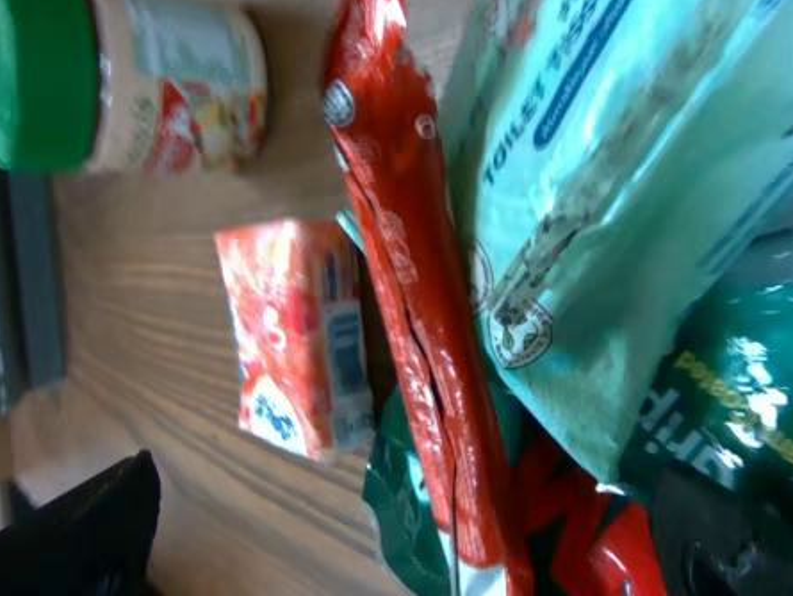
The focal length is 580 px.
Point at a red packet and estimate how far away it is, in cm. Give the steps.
Pixel: (289, 263)
Endpoints: (282, 222), (313, 457)
Size in pixels = sqrt((313 - 282)^2 + (457 - 222)^2) = 237 px
Actual size: about 7.2 cm
Distance from the camera = focal length * actual size / size in pixels = 580 * 7.2 / 237 = 17.6 cm
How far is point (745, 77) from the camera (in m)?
0.073
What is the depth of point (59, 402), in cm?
52.4
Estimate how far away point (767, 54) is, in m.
0.072
